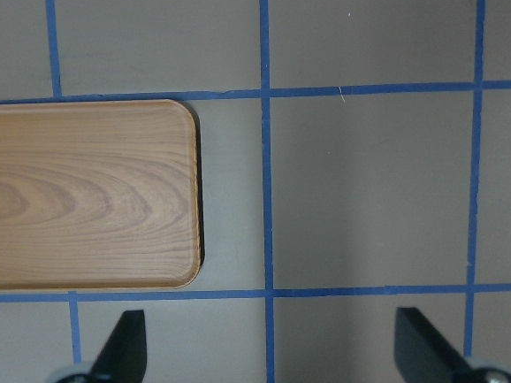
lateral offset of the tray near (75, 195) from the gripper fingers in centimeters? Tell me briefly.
Should be 20.6 centimeters left.
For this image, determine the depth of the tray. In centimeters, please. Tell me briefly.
Looks like 49.3 centimeters.
